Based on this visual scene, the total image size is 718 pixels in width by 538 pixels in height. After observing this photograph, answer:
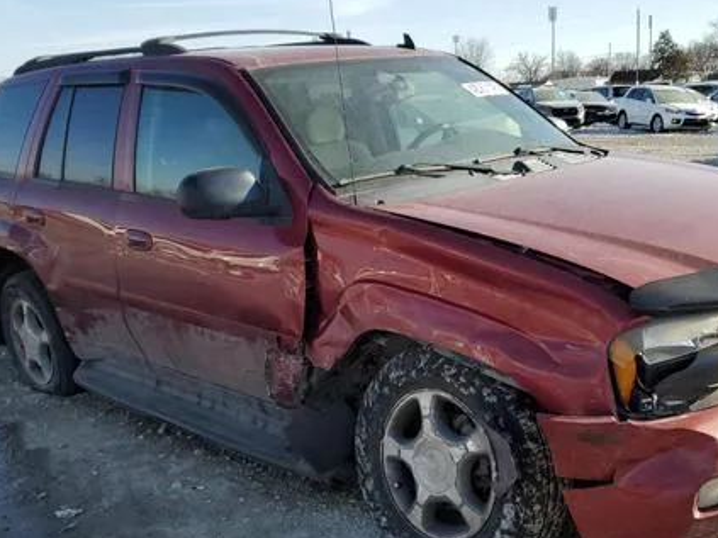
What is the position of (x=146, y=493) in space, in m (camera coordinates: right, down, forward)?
(-0.95, 1.01, 4.28)

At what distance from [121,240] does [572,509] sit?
252cm

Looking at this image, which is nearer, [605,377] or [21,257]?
[605,377]

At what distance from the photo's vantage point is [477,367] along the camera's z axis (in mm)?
3051

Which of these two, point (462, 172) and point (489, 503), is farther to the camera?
point (462, 172)

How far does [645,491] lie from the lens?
2.69m

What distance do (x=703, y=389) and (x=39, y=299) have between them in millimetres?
3950

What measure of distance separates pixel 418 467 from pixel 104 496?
169 centimetres

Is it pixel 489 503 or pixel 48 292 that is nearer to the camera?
pixel 489 503

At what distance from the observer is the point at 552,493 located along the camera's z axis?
3.02m

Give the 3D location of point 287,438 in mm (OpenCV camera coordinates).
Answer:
(-284, 678, 3787)

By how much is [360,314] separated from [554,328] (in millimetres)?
806

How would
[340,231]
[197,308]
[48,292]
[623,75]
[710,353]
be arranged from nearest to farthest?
[710,353] → [340,231] → [197,308] → [48,292] → [623,75]

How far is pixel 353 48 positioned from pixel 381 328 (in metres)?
1.83

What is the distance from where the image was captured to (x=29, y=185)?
5.32m

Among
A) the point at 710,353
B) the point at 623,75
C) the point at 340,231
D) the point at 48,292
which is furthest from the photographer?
the point at 623,75

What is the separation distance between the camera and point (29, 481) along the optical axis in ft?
14.9

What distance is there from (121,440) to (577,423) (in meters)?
2.90

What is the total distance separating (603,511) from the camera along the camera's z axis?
279 cm

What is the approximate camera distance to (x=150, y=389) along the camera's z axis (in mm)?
4624

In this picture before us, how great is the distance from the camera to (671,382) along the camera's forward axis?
270cm

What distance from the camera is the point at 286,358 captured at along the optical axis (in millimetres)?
3752

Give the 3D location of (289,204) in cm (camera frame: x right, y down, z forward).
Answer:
(-26, -24, 363)
